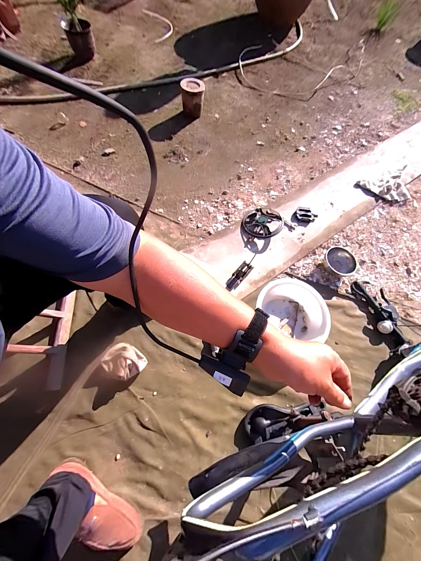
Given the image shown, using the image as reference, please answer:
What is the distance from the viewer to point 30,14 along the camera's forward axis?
169.6 cm

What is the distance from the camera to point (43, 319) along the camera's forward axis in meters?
0.760

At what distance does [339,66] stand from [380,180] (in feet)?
3.021

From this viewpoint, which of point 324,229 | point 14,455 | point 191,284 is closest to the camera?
point 191,284

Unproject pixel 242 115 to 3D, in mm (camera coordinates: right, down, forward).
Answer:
(190, -975, 1300)

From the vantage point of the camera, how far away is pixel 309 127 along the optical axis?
1.234 m

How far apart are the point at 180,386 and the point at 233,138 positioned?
4.185ft

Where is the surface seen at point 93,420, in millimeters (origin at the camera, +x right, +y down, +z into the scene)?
(-334, 404, 658)

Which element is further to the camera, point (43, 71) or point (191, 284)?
point (43, 71)

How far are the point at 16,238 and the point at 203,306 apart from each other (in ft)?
0.607

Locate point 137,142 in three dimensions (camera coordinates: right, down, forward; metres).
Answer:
(-0.400, -0.757, 1.242)

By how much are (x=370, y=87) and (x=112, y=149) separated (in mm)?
1608

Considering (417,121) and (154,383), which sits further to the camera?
(417,121)

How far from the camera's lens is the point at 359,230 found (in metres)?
0.980

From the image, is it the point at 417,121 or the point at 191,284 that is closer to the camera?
the point at 191,284

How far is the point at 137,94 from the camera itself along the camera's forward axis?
4.701ft

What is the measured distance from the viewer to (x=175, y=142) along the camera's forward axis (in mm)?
1227

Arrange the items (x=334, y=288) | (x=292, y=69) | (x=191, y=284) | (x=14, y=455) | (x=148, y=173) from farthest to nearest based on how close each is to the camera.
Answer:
(x=292, y=69), (x=148, y=173), (x=334, y=288), (x=14, y=455), (x=191, y=284)

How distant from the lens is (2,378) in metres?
0.667

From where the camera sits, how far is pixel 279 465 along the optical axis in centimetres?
31.2

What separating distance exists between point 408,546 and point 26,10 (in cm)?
345.1

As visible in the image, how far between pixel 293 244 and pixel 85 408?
0.942 meters

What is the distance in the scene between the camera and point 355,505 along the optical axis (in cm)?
16.9
